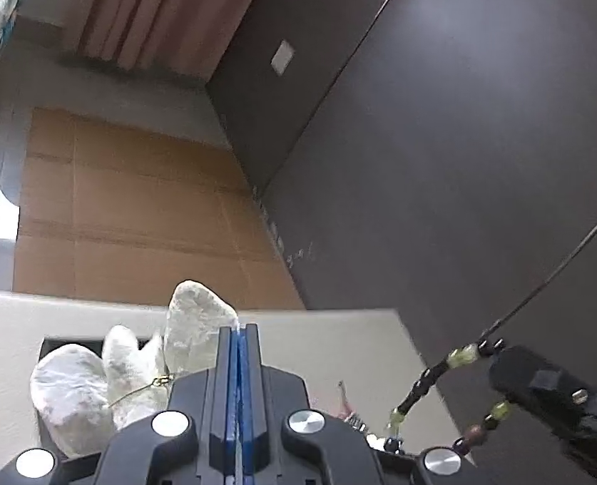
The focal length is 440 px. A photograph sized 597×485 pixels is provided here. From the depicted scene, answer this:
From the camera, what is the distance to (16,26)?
1.21 metres

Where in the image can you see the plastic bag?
(124, 377)

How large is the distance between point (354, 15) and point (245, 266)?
747 millimetres

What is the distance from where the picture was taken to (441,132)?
0.87 meters

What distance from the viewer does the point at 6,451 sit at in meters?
0.18

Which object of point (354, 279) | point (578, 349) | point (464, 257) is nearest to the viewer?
point (578, 349)

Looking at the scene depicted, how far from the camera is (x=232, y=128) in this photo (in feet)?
5.02

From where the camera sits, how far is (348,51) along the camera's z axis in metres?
1.10

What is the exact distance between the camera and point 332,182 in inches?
43.55

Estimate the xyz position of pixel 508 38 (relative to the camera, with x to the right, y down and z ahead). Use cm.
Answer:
(43.5, -39.7, 74.0)

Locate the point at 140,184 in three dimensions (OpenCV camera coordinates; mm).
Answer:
(-421, -156, 1118)

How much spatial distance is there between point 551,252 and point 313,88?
31.53 inches

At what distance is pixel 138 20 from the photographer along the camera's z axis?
129.8cm

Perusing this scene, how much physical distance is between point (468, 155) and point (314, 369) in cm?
61.6

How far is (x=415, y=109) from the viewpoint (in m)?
0.92

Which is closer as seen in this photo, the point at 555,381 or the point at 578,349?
the point at 555,381

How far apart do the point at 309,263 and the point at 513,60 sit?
70.0 cm

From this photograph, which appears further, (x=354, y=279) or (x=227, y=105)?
(x=227, y=105)
